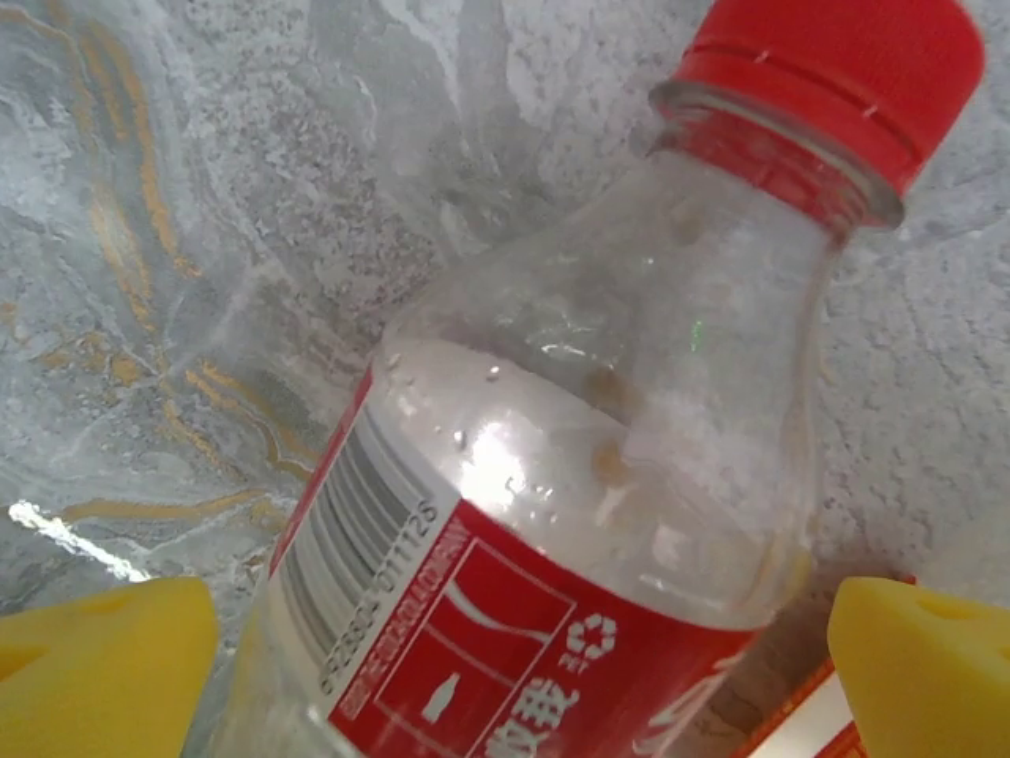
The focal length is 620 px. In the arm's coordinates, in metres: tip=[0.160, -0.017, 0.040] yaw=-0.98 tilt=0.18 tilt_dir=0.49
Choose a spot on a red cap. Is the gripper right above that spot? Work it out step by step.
Red cap: pixel (878, 75)
Spot straight below the gripper: (518, 513)
Gap right in the image ≈ 0.046 m
Gap up in the image ≈ 0.075 m
Image right, in the arm's axes = (cos(yaw), sin(yaw)) = (cos(-0.98), sin(-0.98)) = (0.557, -0.830)
Image up, in the arm's axes = (-sin(yaw), cos(yaw)) = (0.830, 0.557)
Move = gap right × image right + gap up × image up = 0.046 × (0.557, -0.830) + 0.075 × (0.830, 0.557) = (0.088, 0.004) m
Target = tip + move = (0.160, -0.017) + (0.088, 0.004) = (0.248, -0.013) m
Distance to move = √(0.088² + 0.004²) = 0.088 m
Lined up (within 0.02 m)? 0.088 ≥ 0.02, so no
